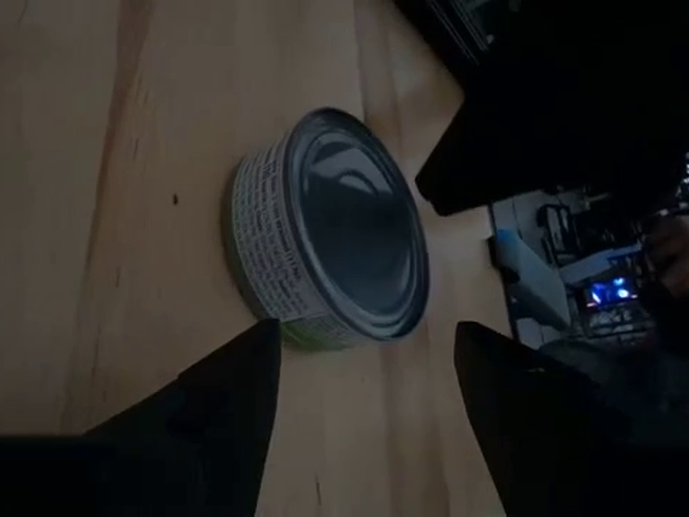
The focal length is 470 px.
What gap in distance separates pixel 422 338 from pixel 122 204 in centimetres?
17.4

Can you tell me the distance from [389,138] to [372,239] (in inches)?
5.44

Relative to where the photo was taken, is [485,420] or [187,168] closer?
[485,420]

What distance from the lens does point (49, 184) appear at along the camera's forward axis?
11.2 centimetres

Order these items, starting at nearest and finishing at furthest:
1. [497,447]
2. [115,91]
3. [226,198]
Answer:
1. [497,447]
2. [115,91]
3. [226,198]

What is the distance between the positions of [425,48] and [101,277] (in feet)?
1.215

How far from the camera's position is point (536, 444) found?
0.073 meters

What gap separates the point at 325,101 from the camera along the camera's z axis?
0.235 metres

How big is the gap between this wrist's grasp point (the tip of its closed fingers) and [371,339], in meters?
0.044

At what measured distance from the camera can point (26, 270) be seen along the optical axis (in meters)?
0.103

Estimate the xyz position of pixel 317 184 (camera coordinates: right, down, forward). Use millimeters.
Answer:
(-9, -24, 153)

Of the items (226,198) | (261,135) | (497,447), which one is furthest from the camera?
(261,135)

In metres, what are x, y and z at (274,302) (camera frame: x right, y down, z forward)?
(-0.023, 0.014, 0.150)

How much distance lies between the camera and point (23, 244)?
10.3 centimetres

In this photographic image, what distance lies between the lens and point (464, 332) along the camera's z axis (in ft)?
0.331

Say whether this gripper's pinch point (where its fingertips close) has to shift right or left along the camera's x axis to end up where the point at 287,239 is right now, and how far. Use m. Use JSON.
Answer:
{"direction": "left", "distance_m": 0.024}

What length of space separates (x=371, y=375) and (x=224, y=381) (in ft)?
0.456

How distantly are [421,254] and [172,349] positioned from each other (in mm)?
108

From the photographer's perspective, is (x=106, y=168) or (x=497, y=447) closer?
(x=497, y=447)

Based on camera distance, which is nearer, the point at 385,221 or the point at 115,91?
the point at 115,91

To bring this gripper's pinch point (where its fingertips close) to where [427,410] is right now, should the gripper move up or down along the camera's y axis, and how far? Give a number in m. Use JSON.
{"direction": "down", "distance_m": 0.056}

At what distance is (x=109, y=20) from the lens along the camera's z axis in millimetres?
140

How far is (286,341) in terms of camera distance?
6.52 inches

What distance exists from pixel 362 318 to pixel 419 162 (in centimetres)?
19.4

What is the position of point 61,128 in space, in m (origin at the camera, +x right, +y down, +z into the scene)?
(-0.074, -0.034, 0.118)

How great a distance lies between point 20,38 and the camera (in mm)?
116

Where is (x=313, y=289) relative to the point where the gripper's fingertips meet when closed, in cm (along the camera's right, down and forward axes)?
(-1.6, -1.1, 3.1)
